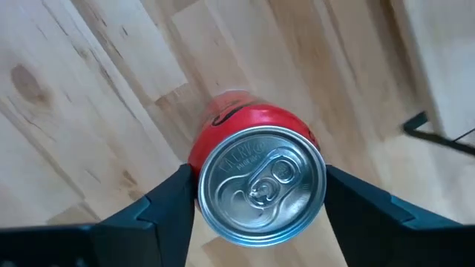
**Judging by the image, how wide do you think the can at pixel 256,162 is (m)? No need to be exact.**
0.06 metres.

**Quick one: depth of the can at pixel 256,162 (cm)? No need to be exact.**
10 centimetres.

